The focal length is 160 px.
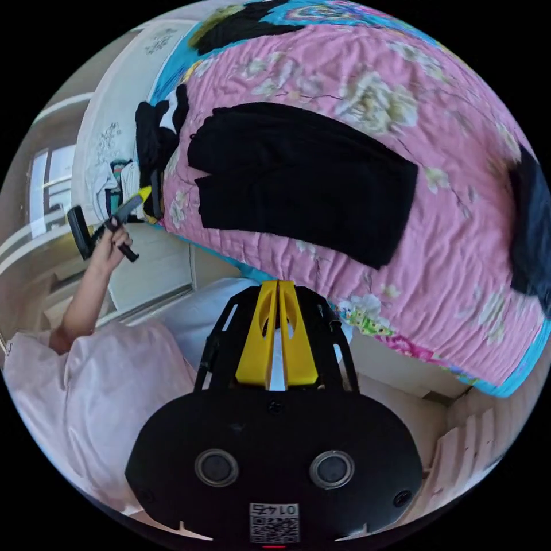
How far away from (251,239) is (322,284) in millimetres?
199

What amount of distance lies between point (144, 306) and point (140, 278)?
36.5 centimetres

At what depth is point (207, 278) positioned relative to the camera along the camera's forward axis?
159.2 cm

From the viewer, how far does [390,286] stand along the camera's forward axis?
0.248m

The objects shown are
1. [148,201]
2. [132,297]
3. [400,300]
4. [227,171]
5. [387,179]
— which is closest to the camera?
[387,179]

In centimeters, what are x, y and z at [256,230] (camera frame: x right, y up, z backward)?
(-4.3, 11.3, -34.7)

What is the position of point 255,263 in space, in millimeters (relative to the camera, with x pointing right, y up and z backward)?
(-55, 47, -415)

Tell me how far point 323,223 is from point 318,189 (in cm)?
6.4

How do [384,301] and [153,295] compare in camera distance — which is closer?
[384,301]

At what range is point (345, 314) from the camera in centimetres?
34.0

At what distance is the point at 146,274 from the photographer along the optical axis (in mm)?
1216

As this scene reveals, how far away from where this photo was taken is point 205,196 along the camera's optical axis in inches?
14.75

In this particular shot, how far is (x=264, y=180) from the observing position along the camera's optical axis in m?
0.292

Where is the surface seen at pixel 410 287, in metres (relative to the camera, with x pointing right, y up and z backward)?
(0.241, -0.011, -0.228)

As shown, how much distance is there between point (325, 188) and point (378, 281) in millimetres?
192

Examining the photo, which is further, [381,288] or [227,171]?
[227,171]

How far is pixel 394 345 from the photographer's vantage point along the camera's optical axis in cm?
31.6

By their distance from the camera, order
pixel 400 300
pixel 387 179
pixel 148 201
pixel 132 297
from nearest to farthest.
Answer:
pixel 387 179 < pixel 400 300 < pixel 148 201 < pixel 132 297

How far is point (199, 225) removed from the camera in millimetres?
475

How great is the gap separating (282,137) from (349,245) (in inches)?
9.97

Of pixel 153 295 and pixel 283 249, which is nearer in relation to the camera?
pixel 283 249

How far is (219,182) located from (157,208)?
452 mm

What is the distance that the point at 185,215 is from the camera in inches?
19.42
